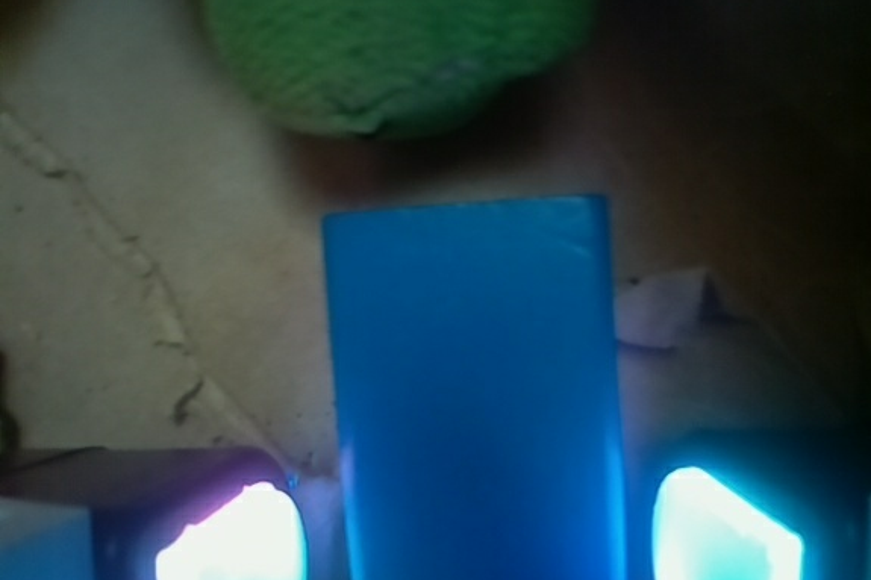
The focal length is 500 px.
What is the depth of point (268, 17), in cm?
4.8
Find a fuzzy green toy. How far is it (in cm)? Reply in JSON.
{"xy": [385, 35], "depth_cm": 4.8}
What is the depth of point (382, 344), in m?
0.055
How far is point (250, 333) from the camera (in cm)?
7.7
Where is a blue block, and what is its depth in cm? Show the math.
Location: (473, 338)
Edges: (341, 445), (620, 426)
Size in the image = √((620 − 341)² + (445 − 426)²) = 280 px
Physical size ≈ 3.1 cm
Depth = focal length × physical size / size in the image = 500 × 3.1 / 280 = 5.5 cm
